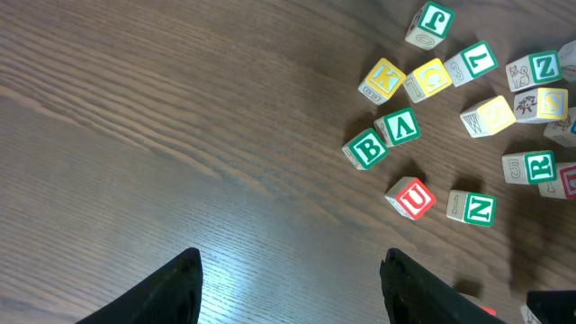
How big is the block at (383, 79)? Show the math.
Real size ≈ 3.9 cm
Edges: (369, 98), (394, 66)
Apparent size = √((394 - 369)² + (98 - 66)²) = 41 px
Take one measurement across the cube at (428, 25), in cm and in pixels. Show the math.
Real size ≈ 3.6 cm
Edges: (413, 18), (446, 34)
Apparent size = √((446 - 413)² + (34 - 18)²) = 37 px
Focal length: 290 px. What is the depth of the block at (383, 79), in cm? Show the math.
Depth = focal length · real size / apparent size = 290 · 3.9 / 41 = 27.6 cm
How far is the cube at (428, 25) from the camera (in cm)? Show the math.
Depth = focal length · real size / apparent size = 290 · 3.6 / 37 = 28.2 cm
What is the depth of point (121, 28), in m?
0.307
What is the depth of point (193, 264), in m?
0.088
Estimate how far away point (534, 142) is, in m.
0.313
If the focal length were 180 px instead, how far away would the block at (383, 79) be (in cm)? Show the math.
Depth = focal length · real size / apparent size = 180 · 3.9 / 41 = 17.1 cm
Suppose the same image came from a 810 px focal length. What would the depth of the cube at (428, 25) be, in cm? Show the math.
Depth = focal length · real size / apparent size = 810 · 3.6 / 37 = 78.8 cm
